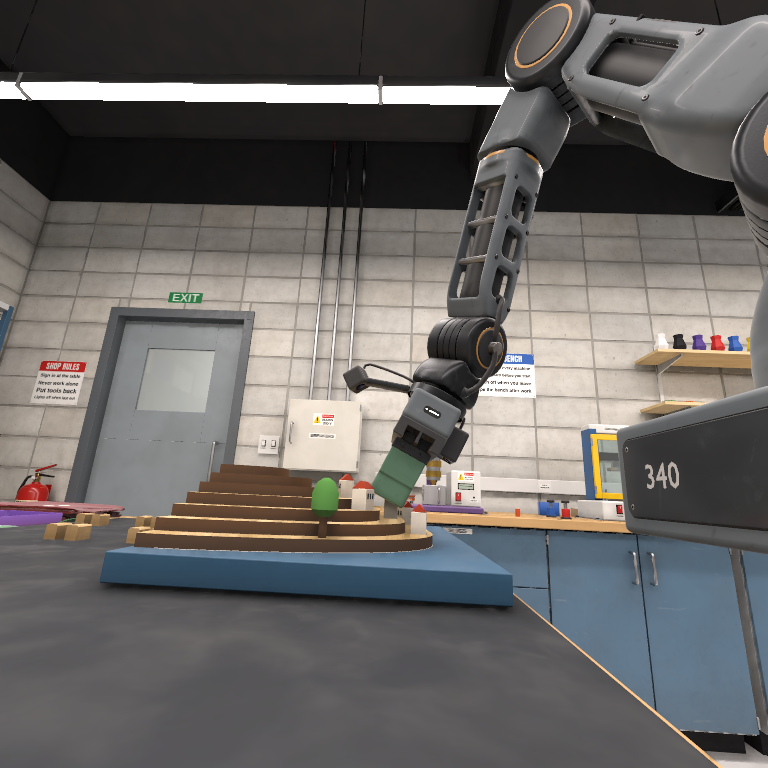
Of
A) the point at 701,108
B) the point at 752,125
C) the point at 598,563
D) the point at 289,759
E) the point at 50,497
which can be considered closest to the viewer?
the point at 289,759

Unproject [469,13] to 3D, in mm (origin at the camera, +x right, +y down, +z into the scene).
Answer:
(488, -2116, 2315)

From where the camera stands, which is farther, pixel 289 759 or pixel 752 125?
pixel 752 125

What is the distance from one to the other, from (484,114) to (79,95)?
2167 millimetres

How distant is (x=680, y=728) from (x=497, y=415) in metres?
1.581

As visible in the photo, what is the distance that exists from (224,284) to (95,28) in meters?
1.652

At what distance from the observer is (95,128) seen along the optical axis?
319.3 cm

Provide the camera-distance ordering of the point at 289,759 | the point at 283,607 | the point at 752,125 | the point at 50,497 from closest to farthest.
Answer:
1. the point at 289,759
2. the point at 283,607
3. the point at 752,125
4. the point at 50,497

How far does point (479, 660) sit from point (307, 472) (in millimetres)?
2455

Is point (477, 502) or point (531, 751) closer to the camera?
point (531, 751)

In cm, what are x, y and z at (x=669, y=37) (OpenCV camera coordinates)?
(24.1, -29.2, 34.2)

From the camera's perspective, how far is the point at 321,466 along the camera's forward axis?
2.384 metres

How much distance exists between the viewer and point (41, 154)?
302.5 cm

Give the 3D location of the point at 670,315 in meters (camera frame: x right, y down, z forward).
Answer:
(1.933, -0.462, 2.735)

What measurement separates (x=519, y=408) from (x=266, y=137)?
282.9cm

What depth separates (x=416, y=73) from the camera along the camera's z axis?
104.65 inches

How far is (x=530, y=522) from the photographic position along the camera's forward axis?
5.746ft

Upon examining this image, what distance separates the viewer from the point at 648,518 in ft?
0.925

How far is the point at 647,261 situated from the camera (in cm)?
284.4

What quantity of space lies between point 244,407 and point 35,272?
1.915 meters

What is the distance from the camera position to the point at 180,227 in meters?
3.018

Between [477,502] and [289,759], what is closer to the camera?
[289,759]

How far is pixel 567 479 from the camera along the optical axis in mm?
2469
